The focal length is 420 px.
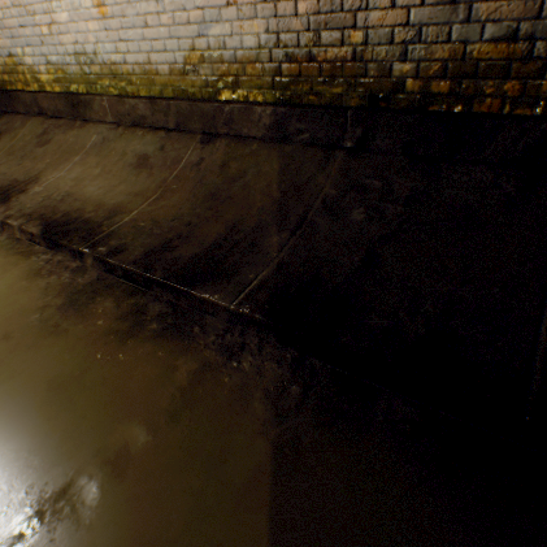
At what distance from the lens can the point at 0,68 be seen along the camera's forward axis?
473 centimetres

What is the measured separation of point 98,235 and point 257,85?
1.57m

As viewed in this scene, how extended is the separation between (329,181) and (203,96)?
145 centimetres

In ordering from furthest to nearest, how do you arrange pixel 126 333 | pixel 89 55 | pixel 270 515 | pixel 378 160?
pixel 89 55
pixel 378 160
pixel 126 333
pixel 270 515

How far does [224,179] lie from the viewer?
2939 mm

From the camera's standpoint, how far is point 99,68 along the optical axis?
3.79m

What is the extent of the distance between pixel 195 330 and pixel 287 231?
0.80 meters

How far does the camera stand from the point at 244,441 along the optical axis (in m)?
1.61

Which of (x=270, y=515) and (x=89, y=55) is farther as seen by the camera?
(x=89, y=55)

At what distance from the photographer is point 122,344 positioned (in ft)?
6.84

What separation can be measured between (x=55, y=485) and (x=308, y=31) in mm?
2711

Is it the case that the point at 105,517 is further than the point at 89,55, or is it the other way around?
the point at 89,55

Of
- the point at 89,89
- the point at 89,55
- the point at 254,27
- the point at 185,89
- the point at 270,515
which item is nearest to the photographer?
the point at 270,515

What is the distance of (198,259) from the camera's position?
2408 millimetres

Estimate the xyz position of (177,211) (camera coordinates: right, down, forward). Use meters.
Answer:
(-0.67, -0.44, 2.86)

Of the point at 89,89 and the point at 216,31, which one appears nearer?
the point at 216,31

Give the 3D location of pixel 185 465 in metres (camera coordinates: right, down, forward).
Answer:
(-0.32, 0.69, 1.55)

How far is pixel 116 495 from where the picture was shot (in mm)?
1482

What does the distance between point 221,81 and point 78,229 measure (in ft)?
5.08

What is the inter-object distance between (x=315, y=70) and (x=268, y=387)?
2.05 m

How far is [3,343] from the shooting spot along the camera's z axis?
2171 millimetres

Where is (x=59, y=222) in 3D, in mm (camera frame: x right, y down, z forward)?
(-1577, -378, 2992)

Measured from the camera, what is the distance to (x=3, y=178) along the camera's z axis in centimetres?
384
